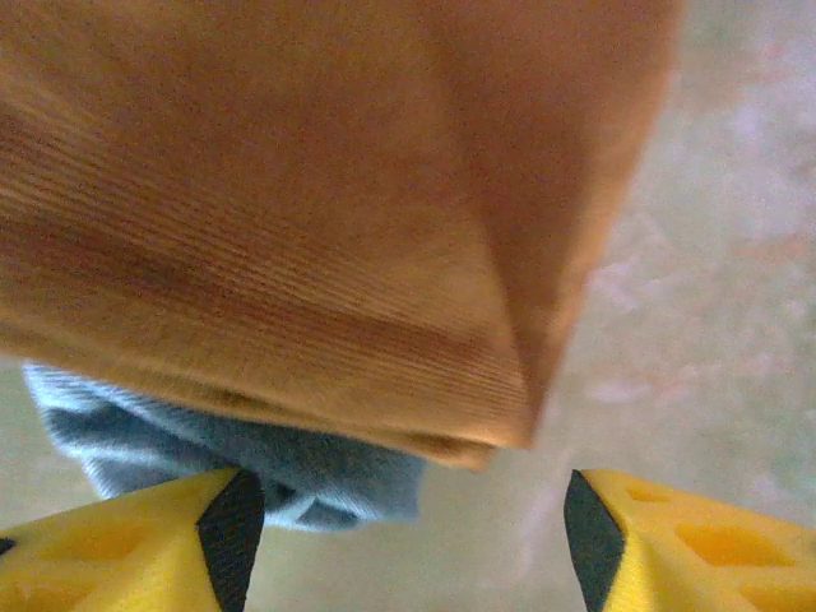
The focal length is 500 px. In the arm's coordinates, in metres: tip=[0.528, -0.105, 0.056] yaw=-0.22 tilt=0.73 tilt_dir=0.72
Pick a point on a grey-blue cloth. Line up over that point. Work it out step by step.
Grey-blue cloth: at (256, 466)
Spot straight below the gripper: (405, 458)
Offset right in the picture ≈ -0.028 m
Offset up in the picture ≈ 0.001 m
Picture right, in the arm's axes = (cos(yaw), sin(yaw)) = (cos(-0.22), sin(-0.22)) = (0.976, -0.218)
Picture up, in the arm's axes = (-sin(yaw), cos(yaw)) = (0.218, 0.976)
Move = offset right × picture right + offset up × picture up = -0.028 × (0.976, -0.218) + 0.001 × (0.218, 0.976) = (-0.027, 0.007) m
Target = tip + move = (0.528, -0.105) + (-0.027, 0.007) = (0.501, -0.098) m
Distance to move = √((-0.027)² + 0.007²) = 0.028 m
Lined up to begin with (within 0.02 m)? 0.028 ≥ 0.02, so no
